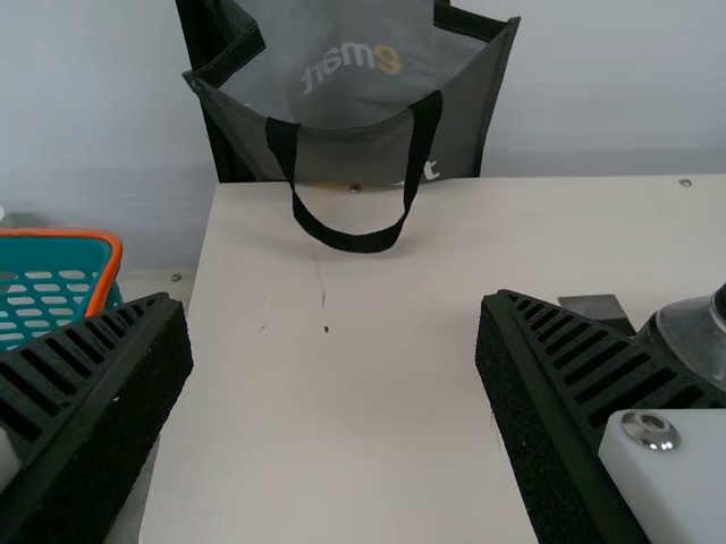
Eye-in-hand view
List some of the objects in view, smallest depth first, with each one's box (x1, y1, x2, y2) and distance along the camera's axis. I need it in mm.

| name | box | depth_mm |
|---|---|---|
| teal plastic basket | [0, 229, 123, 351] | 443 |
| gray shopping bag | [184, 0, 520, 253] | 625 |

